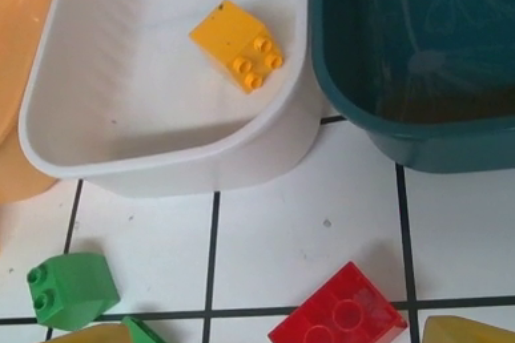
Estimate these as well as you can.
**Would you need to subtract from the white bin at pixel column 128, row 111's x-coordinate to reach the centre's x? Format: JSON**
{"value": "no"}

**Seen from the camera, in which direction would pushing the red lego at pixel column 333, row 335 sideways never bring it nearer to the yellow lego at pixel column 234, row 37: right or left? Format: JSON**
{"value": "right"}

